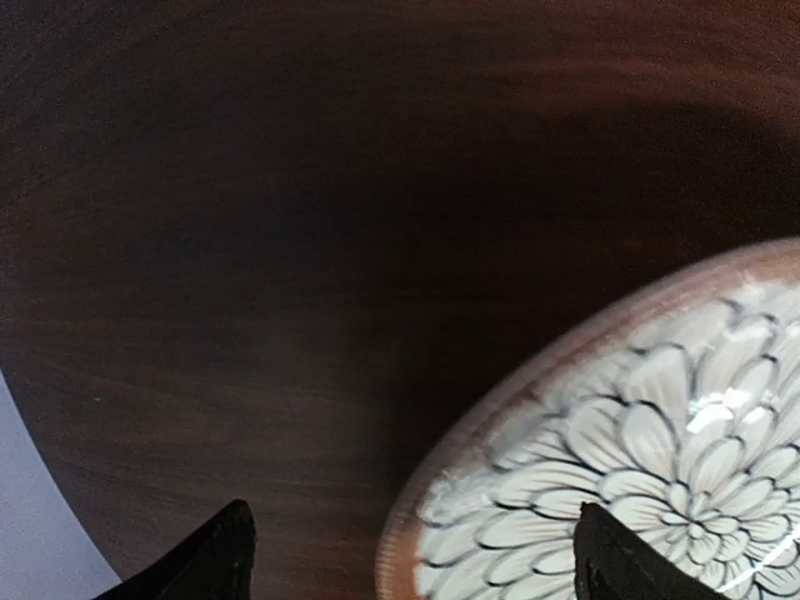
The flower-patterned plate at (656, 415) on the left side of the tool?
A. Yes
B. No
B

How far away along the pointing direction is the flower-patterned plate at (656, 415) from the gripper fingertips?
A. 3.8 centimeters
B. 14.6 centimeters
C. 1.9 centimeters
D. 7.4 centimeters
C

